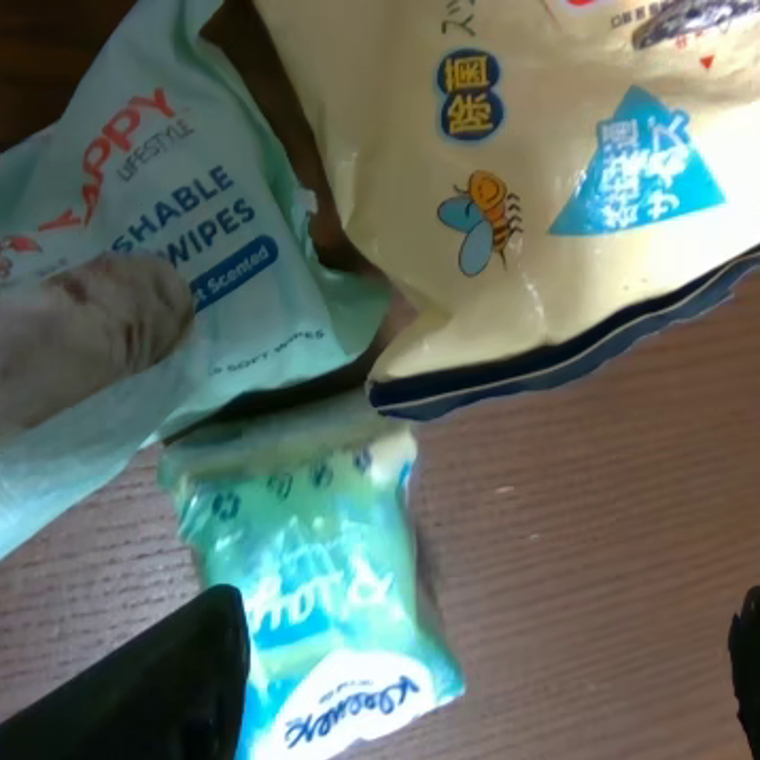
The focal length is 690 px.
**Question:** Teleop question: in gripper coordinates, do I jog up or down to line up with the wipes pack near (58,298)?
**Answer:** Up

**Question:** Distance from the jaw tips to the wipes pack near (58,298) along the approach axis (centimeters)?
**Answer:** 2.7 cm

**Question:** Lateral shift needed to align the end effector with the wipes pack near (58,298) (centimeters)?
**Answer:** 6.3 cm left

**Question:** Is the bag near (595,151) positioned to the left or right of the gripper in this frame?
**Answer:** Right

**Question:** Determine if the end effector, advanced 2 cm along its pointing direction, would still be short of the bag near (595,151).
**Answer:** Yep

